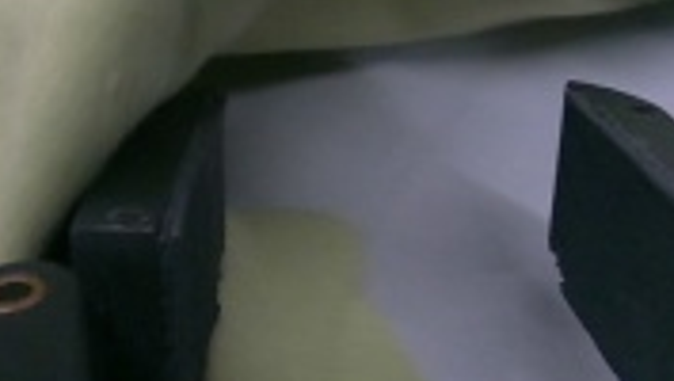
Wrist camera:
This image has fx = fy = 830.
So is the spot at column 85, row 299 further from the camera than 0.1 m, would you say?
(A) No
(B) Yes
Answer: A
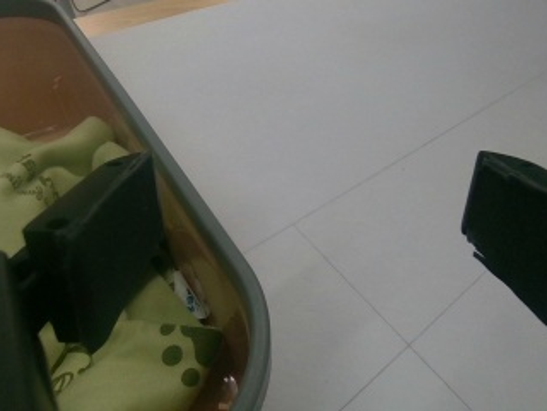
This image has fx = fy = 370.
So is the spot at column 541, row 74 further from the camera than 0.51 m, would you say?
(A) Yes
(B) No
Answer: B
